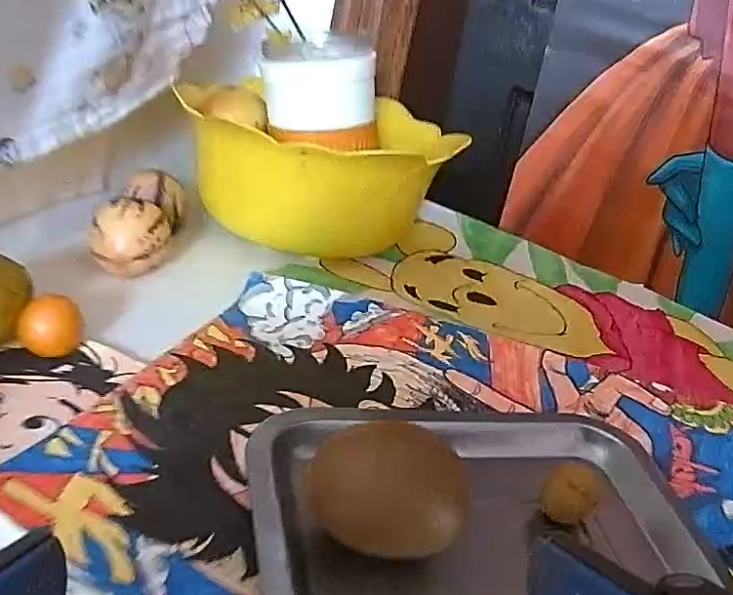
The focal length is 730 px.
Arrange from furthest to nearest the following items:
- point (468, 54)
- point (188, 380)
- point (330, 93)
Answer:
1. point (468, 54)
2. point (330, 93)
3. point (188, 380)

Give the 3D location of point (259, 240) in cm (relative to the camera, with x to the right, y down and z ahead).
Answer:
(-7.5, -4.1, 50.9)

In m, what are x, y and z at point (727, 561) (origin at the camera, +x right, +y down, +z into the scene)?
(0.181, 0.124, 0.308)

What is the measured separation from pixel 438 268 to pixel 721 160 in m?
0.44

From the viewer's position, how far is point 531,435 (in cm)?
35.8

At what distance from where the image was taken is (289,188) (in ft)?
1.55

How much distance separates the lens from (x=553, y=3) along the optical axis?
767 mm

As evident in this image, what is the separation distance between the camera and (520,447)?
35.5 centimetres

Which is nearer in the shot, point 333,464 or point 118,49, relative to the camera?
point 333,464

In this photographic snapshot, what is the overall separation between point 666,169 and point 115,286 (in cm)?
64.3

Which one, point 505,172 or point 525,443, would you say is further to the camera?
point 505,172

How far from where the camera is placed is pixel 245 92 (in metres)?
0.52

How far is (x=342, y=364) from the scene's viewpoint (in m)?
0.41

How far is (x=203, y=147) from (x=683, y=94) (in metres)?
0.56

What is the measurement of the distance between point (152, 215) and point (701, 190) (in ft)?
2.11

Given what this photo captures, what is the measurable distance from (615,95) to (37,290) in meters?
0.66

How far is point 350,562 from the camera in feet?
0.87

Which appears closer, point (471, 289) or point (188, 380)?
point (188, 380)

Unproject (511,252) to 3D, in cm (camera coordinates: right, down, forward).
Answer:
(12.7, -4.1, 62.5)

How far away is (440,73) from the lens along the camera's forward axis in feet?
2.65

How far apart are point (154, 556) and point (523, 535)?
0.16 meters

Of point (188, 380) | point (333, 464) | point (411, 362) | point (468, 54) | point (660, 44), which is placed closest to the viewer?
point (333, 464)

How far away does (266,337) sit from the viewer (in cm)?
41.4
